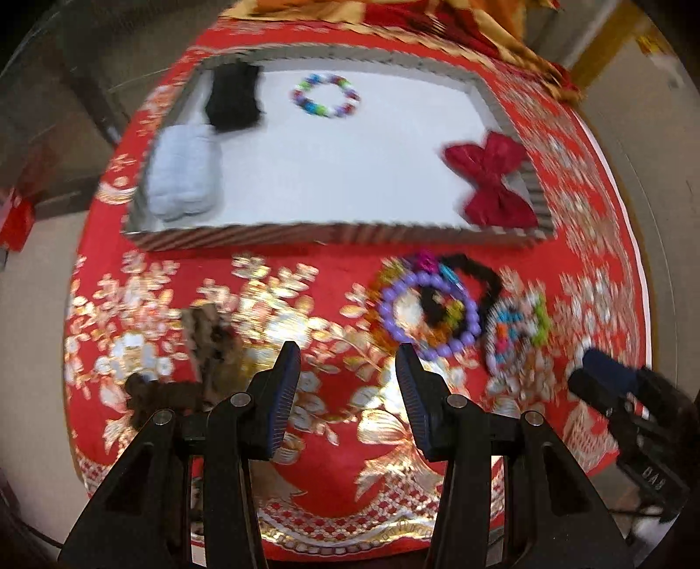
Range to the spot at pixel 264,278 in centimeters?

17.6cm

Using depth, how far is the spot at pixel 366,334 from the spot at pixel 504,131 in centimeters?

25.1cm

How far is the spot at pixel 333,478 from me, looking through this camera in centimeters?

14.8cm

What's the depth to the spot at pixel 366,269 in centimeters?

18.5cm

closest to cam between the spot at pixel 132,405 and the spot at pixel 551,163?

The spot at pixel 132,405

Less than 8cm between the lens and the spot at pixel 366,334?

No

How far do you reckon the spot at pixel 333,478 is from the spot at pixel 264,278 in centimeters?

14.4cm

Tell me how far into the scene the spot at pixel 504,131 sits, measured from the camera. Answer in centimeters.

21.4cm

